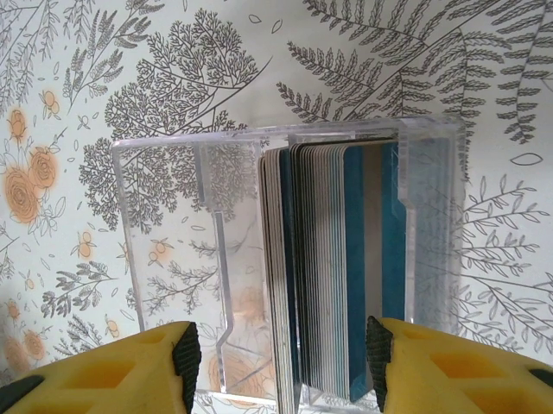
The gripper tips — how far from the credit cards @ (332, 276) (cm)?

3.1 centimetres

